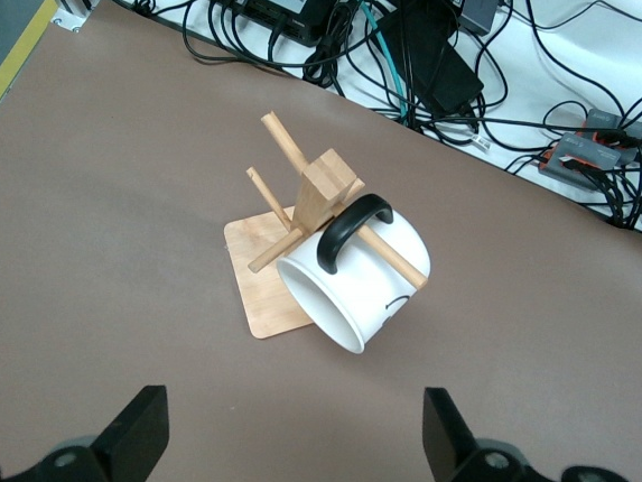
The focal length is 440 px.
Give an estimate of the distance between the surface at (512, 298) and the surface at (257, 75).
500 millimetres
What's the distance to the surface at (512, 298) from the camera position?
623 millimetres
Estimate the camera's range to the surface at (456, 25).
696 millimetres
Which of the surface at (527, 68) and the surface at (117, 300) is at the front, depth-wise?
The surface at (117, 300)
